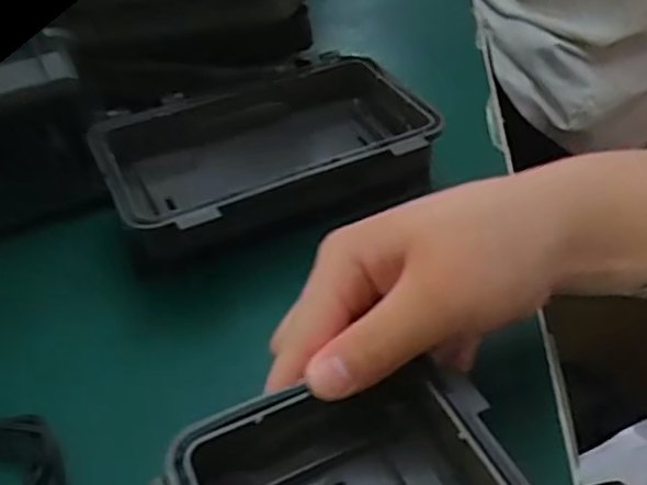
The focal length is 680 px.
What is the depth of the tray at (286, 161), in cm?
37.2
